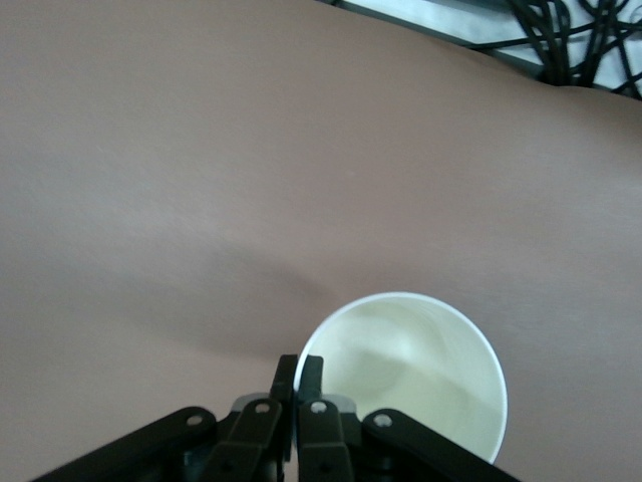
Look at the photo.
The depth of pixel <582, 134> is 28.9 centimeters.
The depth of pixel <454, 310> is 14.8 centimeters.
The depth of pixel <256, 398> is 12.6 centimeters.
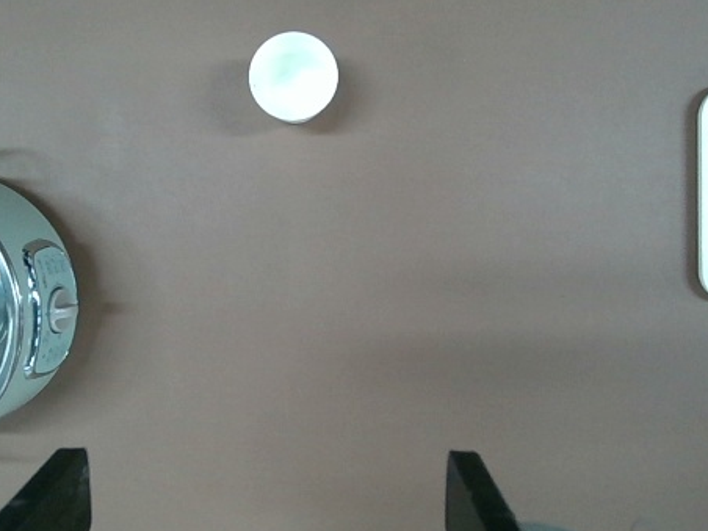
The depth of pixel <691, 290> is 65.2 centimeters.
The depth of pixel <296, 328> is 62.4 centimeters.
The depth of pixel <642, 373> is 65.5 centimeters.
